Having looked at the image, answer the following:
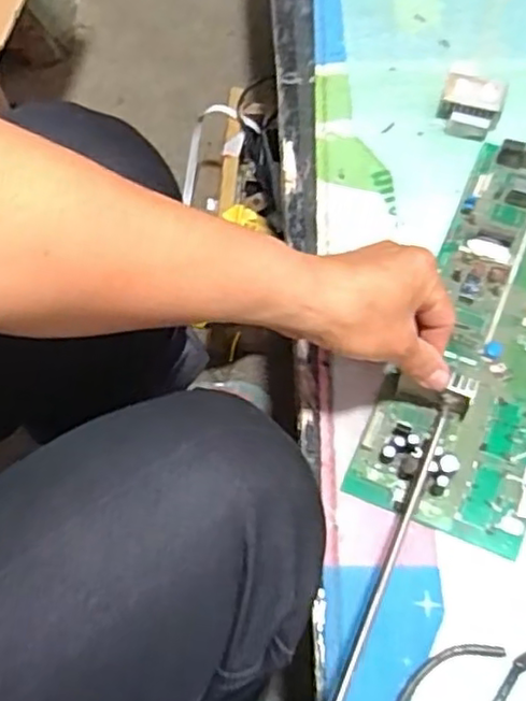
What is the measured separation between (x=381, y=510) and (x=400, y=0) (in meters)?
0.45

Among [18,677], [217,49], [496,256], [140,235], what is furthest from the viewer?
[217,49]

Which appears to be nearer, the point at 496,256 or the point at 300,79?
the point at 496,256

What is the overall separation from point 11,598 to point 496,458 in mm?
290

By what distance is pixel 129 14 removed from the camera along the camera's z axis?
104.6cm

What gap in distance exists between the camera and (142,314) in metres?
0.34

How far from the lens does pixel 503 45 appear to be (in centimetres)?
59.1

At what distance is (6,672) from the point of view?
0.915 ft

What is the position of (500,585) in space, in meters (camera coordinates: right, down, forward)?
(0.138, 0.137, 0.403)

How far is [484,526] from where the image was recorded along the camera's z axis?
16.49 inches

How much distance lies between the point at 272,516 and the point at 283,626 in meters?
0.05

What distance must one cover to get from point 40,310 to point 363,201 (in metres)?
0.30

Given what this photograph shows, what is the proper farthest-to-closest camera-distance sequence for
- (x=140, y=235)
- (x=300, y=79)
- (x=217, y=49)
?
(x=217, y=49) → (x=300, y=79) → (x=140, y=235)

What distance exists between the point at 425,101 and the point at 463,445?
29.0cm

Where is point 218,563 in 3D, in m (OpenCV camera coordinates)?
(-0.019, 0.092, 0.303)

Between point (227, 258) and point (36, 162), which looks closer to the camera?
point (36, 162)

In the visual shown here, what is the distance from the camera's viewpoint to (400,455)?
44.2cm

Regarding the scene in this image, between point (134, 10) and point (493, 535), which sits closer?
point (493, 535)

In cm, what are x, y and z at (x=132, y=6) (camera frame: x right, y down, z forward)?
(-19.0, -50.4, 105.7)

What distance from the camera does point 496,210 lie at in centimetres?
51.4

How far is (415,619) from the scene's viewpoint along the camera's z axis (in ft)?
1.32

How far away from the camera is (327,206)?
0.55 m

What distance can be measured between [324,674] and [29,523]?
0.20m
